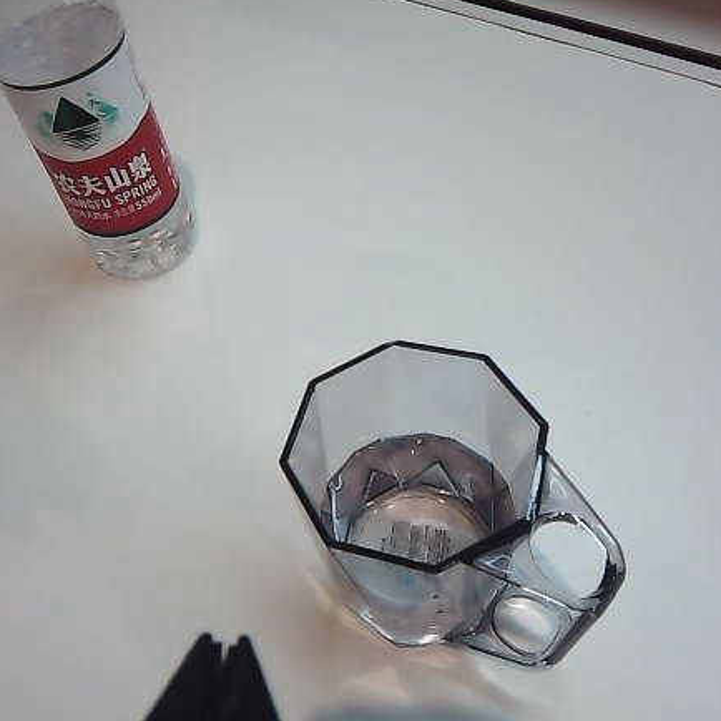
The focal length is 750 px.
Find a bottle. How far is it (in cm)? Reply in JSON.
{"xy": [50, 35], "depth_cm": 31.6}
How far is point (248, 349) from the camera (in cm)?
39.0
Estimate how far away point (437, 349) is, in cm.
25.0
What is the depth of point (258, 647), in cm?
30.1
